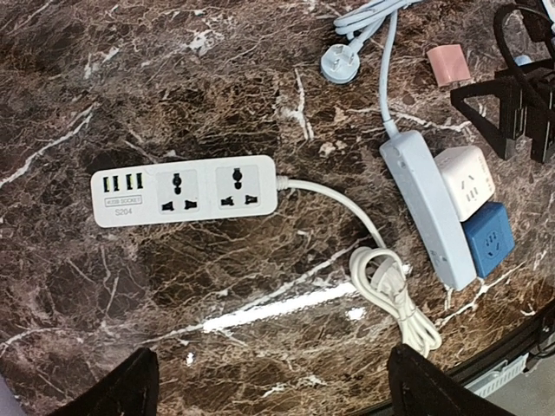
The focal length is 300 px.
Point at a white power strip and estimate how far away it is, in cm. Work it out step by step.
Location: (228, 186)
Edge pixels: (181, 161), (186, 220)
Size in the image = √((186 - 181)² + (220 - 161)²) = 59 px
True size ≈ 4.8 cm
Distance from the camera = focal length × true size / size in the image = 300 × 4.8 / 59 = 24.4 cm
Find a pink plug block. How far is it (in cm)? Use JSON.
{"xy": [447, 61], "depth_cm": 25.4}
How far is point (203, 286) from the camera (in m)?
0.274
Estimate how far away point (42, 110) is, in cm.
23.3
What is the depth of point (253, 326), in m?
0.285
